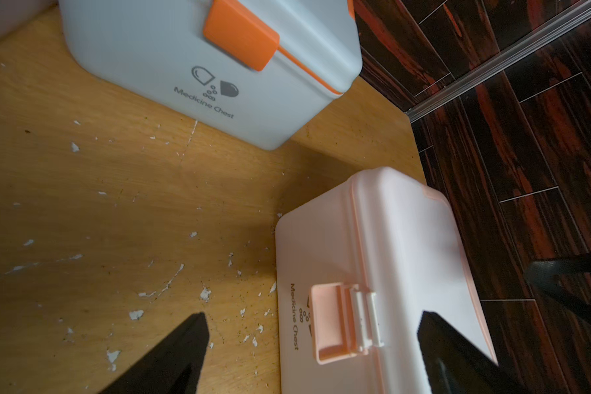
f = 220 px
Q1. Would the hand remain short of the lid at pixel (308, 29) following a 90mm forward move along its axis? Reply YES or NO.
A1. YES

Q2. Using the camera on my hand, how far up or down is the lid at pixel (308, 29) from where I point? I need it in mm. Leave out the unit. Count down as positive.
A2. -119

